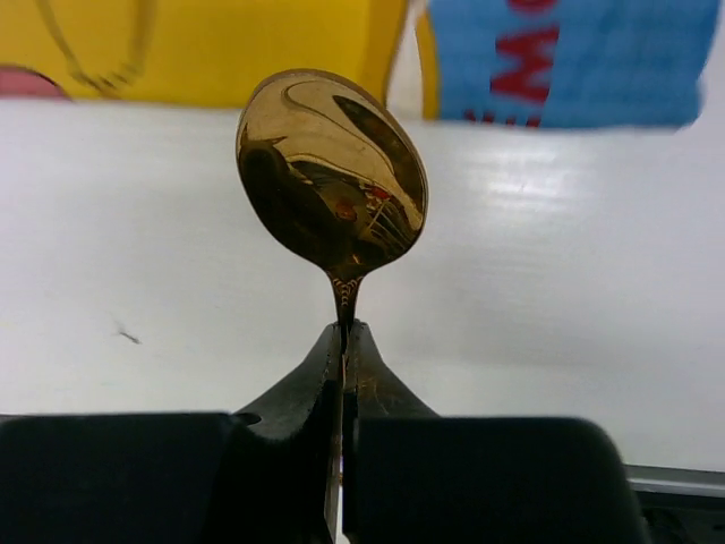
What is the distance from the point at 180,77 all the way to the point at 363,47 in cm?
7.2

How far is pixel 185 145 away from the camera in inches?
7.49

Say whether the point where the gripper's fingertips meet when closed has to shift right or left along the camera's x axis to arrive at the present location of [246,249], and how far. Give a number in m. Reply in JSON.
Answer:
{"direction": "left", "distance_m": 0.051}

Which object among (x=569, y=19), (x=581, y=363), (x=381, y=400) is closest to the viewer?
(x=381, y=400)

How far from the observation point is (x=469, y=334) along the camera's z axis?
22.9 cm

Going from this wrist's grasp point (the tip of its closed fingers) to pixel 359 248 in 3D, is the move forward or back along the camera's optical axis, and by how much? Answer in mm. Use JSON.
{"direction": "back", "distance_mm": 28}

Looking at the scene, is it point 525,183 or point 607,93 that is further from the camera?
point 525,183

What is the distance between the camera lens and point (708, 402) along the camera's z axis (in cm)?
24.0

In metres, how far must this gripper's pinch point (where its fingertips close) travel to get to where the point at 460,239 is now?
0.08

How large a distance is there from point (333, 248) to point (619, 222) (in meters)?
0.14

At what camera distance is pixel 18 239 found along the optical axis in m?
0.22

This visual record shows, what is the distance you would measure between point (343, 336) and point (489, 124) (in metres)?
0.10

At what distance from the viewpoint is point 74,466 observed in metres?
0.03

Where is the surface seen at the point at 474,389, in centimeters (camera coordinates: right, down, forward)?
(6.0, 6.3, 24.6)

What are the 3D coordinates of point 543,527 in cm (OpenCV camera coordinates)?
(1.2, 1.7, 3.0)

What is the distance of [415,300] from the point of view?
22.1cm

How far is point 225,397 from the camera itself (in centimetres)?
26.3

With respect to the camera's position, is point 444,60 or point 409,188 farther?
point 444,60

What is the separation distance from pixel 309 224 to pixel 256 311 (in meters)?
0.12

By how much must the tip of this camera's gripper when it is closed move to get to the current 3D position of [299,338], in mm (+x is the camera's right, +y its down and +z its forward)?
(-29, 14, 88)

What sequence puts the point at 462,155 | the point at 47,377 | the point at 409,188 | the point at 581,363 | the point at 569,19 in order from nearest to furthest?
the point at 409,188, the point at 569,19, the point at 462,155, the point at 581,363, the point at 47,377

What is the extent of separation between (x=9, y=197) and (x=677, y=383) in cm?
34.8

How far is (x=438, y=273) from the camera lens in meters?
0.21

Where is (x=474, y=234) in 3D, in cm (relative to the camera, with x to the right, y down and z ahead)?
(4.9, -1.9, 20.1)

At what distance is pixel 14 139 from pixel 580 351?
0.28 m

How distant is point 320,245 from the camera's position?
12.0 cm

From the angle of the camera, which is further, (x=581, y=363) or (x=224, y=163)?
(x=581, y=363)
